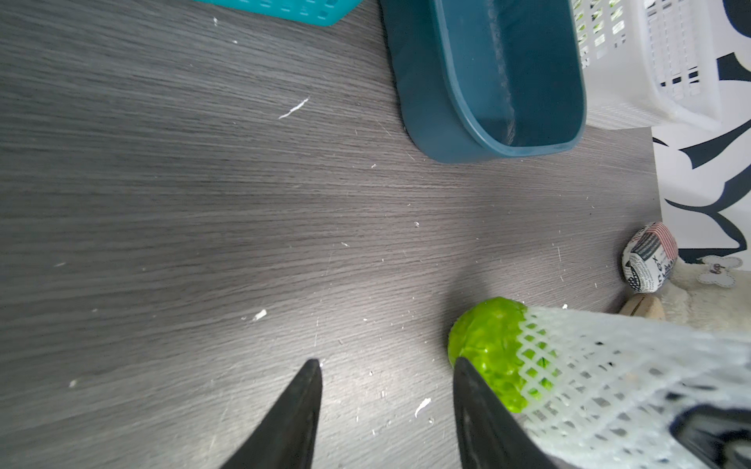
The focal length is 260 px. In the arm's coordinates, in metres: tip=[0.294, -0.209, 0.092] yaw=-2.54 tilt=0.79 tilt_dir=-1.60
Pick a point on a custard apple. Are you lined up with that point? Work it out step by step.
Custard apple: at (484, 349)
Going straight down, the gripper lands at: (318, 330)
Error right in the picture ≈ 0.096 m
Error up in the picture ≈ -0.014 m
Picture right, in the arm's axes = (cos(yaw), sin(yaw)) = (cos(-2.54), sin(-2.54)) = (-0.824, -0.566)
Picture up, in the arm's axes = (-sin(yaw), cos(yaw)) = (0.566, -0.824)
Move = error right × picture right + error up × picture up = 0.096 × (-0.824, -0.566) + (-0.014) × (0.566, -0.824) = (-0.087, -0.043) m
Target = tip + move = (0.294, -0.209) + (-0.087, -0.043) = (0.207, -0.252) m
Distance to move = √((-0.087)² + (-0.043)²) = 0.097 m
Lined up (within 0.02 m)? 0.097 ≥ 0.02, so no
